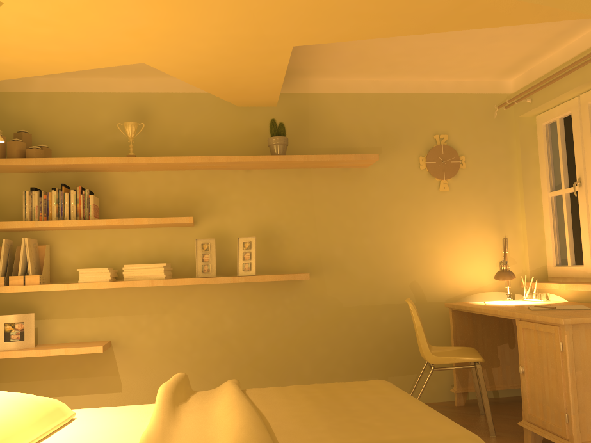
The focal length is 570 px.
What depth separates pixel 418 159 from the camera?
4.28 meters

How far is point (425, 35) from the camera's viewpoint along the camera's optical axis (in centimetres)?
349

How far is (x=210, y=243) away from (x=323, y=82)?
1462 millimetres

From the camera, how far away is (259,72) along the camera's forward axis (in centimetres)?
330

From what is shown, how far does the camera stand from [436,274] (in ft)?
13.9

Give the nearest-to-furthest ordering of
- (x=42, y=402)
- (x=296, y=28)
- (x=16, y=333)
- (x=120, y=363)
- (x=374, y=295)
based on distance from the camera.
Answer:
(x=42, y=402) < (x=296, y=28) < (x=16, y=333) < (x=120, y=363) < (x=374, y=295)

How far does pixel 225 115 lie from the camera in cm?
409

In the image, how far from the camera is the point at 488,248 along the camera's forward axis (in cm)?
430

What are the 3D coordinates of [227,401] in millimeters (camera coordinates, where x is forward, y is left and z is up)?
(2346, 281, -744)

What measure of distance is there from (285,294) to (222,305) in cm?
45

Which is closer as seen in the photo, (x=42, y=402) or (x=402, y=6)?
(x=42, y=402)

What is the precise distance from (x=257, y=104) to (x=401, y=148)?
44.9 inches

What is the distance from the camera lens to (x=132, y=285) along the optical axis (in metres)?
3.60

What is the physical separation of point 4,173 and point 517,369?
383 centimetres

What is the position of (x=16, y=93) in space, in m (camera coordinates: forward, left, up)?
(3.89, 1.92, 0.88)

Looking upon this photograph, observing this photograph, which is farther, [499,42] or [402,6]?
[499,42]

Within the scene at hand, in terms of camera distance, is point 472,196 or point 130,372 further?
point 472,196

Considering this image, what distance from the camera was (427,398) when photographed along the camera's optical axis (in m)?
4.13

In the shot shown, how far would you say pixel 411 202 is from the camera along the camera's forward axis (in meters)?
4.24

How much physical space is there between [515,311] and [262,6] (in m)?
2.13

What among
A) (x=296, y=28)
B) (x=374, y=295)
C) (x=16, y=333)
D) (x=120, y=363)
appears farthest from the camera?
(x=374, y=295)

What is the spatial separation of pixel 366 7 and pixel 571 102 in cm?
212

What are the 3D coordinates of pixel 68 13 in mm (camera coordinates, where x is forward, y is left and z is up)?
(2454, 982, 903)
